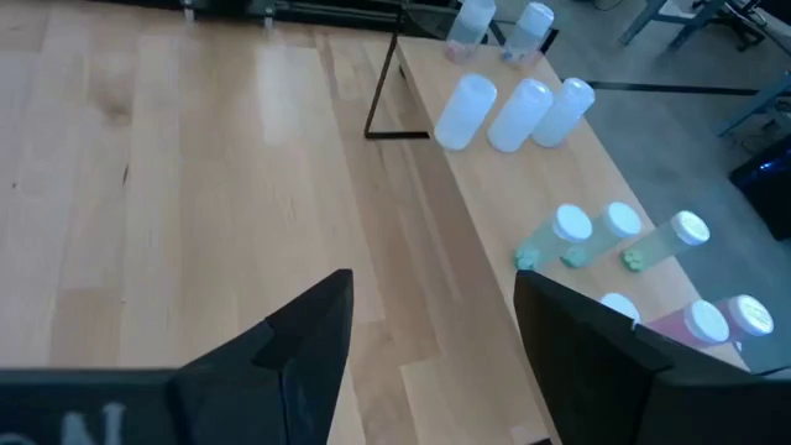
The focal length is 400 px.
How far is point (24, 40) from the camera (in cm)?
46.7
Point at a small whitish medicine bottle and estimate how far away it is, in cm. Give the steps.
Pixel: (564, 230)
Opposite edges: (539, 228), (562, 252)
Size in pixels = sqrt((562 - 539)^2 + (252 - 228)^2) = 33 px
Physical size ≈ 2.2 cm
Depth = focal length * physical size / size in pixels = 400 * 2.2 / 33 = 26.7 cm
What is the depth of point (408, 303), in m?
0.429
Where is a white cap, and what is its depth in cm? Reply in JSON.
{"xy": [705, 320], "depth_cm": 24.9}
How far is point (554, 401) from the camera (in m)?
0.085
